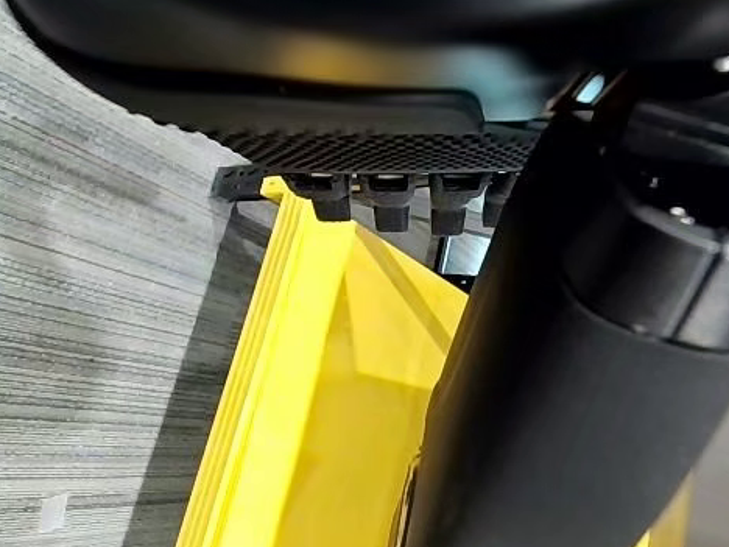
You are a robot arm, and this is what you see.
The spot at [198, 427] has a depth from the camera of 28 inches.
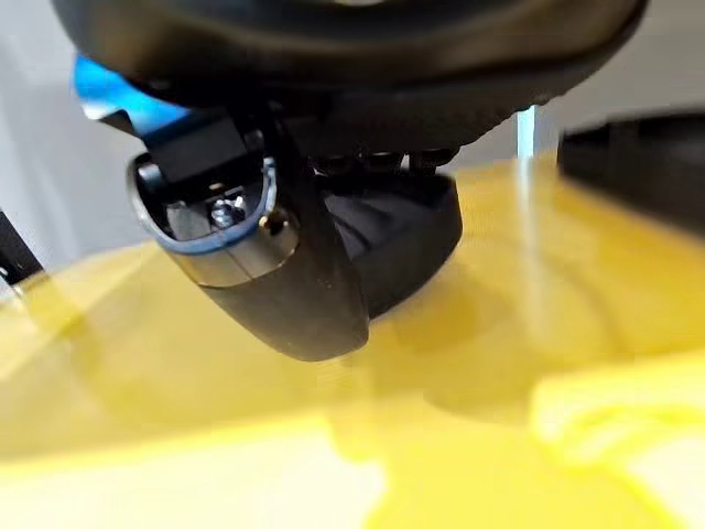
The spot at [408, 483] has a depth from the camera of 4 inches.
